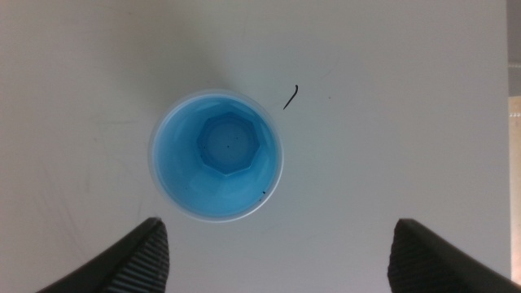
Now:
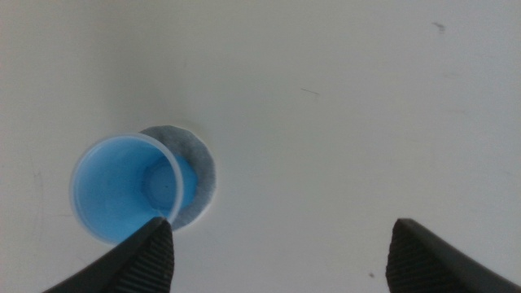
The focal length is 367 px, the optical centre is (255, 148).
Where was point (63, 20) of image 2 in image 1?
out of view
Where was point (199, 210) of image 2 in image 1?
out of view
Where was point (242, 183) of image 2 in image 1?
out of view
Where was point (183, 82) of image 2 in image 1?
out of view
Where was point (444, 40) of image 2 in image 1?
out of view
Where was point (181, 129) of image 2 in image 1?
out of view
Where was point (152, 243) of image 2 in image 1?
on the gripper
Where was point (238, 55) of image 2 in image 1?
out of view
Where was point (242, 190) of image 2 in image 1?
out of view
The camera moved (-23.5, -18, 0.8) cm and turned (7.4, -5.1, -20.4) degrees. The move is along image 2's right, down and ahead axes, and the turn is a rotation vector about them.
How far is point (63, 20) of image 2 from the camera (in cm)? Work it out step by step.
In image 1: out of view, so can't triangulate
Estimated depth ~ 32.0 cm
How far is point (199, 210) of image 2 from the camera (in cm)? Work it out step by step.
In image 1: out of view, so can't triangulate
Estimated depth ~ 29.8 cm
